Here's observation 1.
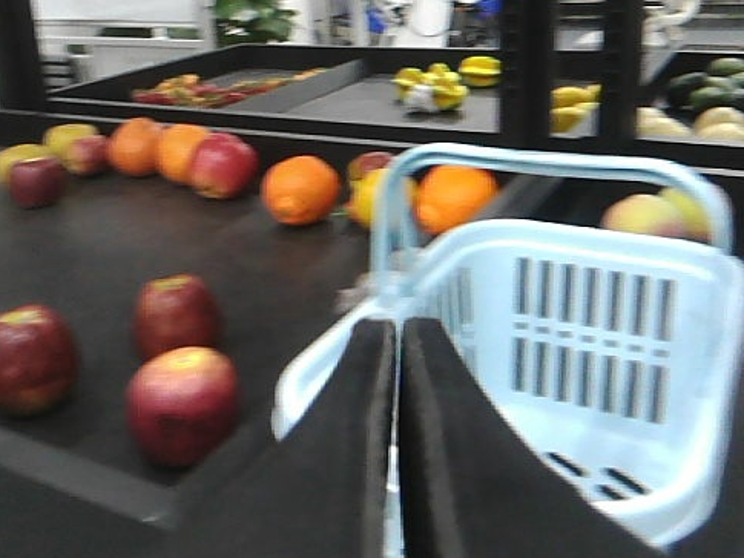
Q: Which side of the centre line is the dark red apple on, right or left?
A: left
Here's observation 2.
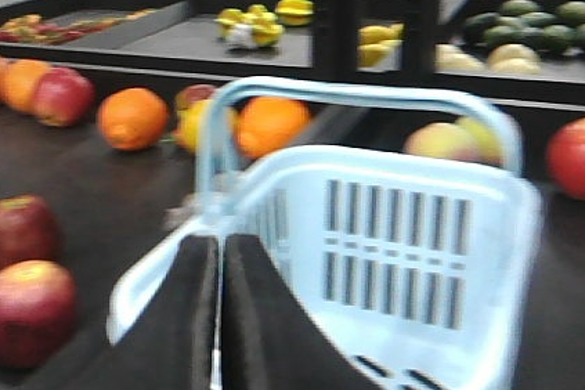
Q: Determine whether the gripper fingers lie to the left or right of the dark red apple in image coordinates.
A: right
